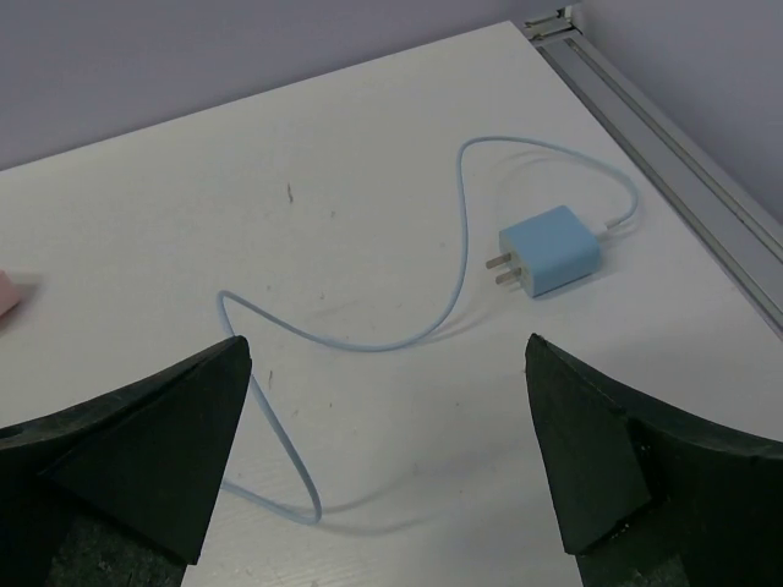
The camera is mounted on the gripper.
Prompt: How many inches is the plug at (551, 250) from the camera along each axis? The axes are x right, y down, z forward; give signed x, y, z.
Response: (3.3, -0.9, 10.7)

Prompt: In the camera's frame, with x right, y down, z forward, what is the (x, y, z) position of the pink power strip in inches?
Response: (-11.5, 0.1, 13.9)

